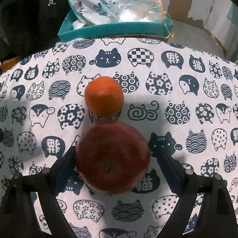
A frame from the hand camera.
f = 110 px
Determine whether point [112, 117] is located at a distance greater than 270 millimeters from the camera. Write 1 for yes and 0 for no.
0

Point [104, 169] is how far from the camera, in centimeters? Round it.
8 centimeters

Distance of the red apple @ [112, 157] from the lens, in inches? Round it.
3 inches

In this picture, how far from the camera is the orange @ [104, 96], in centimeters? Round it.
11 centimeters

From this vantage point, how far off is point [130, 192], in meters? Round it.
0.12 meters

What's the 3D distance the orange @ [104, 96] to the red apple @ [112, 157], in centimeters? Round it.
6 centimeters

